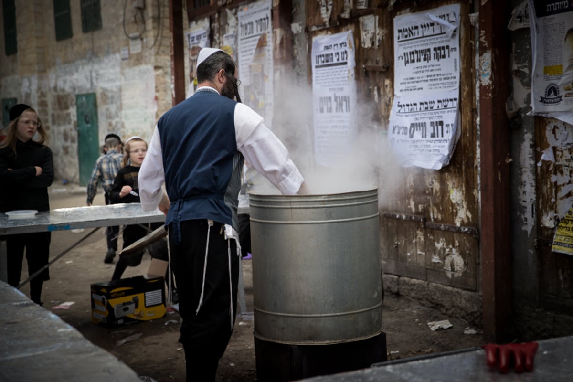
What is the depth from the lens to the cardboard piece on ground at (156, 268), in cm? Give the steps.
Edges: (148, 268), (167, 268)
True size parallel to the image plane ≈ 17.9 cm
Size in pixels = 167 - 148 = 19 px
Focal length ≈ 650 px
Distance = focal length * true size / size in pixels = 650 * 17.9 / 19 = 612.4 cm
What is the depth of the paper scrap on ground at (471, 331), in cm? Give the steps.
Edges: (463, 332), (479, 332)
True size parallel to the image plane ≈ 12.0 cm
Size in pixels = 479 - 463 = 16 px
Distance = focal length * true size / size in pixels = 650 * 12.0 / 16 = 487.5 cm
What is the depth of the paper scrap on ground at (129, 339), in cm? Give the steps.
Edges: (115, 344), (142, 334)
True size parallel to the image plane ≈ 22.9 cm
Size in pixels = sqrt((142 - 115)^2 + (344 - 334)^2) = 29 px
Distance = focal length * true size / size in pixels = 650 * 22.9 / 29 = 513.3 cm
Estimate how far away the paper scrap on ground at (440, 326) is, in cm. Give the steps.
Edges: (428, 327), (452, 323)
True size parallel to the image plane ≈ 18.7 cm
Size in pixels = sqrt((452 - 428)^2 + (327 - 323)^2) = 24 px
Distance = focal length * true size / size in pixels = 650 * 18.7 / 24 = 506.5 cm
